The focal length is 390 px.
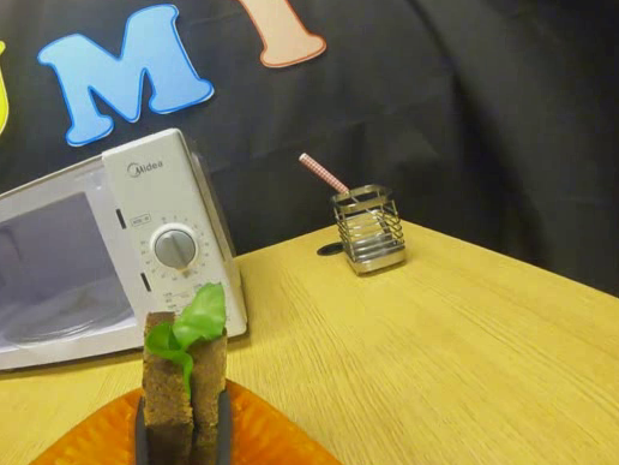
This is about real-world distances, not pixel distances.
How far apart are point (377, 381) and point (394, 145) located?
625 mm

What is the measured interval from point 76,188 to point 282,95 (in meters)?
0.53

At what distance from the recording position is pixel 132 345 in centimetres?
39.7

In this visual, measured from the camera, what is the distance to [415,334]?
0.32 meters

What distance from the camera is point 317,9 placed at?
0.73 metres

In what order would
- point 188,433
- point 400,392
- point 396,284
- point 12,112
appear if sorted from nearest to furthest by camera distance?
1. point 188,433
2. point 400,392
3. point 396,284
4. point 12,112

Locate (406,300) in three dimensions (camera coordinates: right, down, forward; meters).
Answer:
(0.102, 0.078, 0.392)

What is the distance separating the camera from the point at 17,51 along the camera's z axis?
652 mm

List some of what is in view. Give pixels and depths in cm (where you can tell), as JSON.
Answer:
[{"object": "wire holder", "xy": [368, 227]}, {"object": "striped straw", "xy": [323, 173], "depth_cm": 57.7}, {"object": "tabletop", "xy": [486, 376], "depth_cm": 23.0}, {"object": "sandwich", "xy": [182, 388], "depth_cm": 10.7}, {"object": "microwave", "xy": [77, 262]}, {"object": "orange plate", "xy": [281, 448], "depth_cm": 9.0}]

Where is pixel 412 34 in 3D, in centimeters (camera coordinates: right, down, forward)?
(25.7, -47.3, 73.3)

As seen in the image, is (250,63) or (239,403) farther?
(250,63)

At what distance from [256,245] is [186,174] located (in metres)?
0.46

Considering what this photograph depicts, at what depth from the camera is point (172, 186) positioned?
0.34 m

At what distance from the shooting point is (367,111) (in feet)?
2.56

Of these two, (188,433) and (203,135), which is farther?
(203,135)

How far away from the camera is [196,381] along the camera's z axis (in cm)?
11.3

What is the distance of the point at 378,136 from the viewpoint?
2.594 ft

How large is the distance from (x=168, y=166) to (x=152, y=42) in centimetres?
58.5
